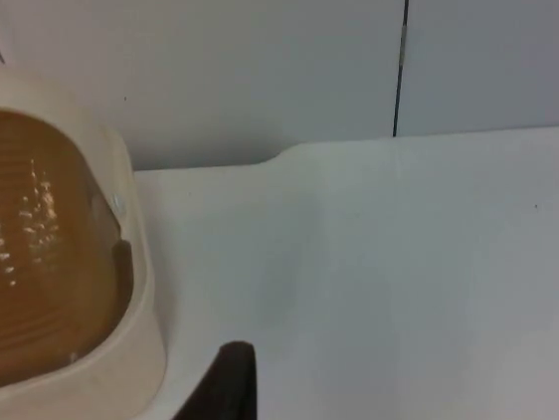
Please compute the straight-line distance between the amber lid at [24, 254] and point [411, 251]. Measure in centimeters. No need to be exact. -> 36
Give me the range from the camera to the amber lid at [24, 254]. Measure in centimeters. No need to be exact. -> 37
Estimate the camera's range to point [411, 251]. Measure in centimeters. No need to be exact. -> 59
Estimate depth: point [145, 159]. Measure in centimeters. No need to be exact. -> 72
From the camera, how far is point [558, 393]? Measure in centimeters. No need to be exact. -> 48
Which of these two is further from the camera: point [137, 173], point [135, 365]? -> point [137, 173]
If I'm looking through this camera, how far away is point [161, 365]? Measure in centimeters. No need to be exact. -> 51
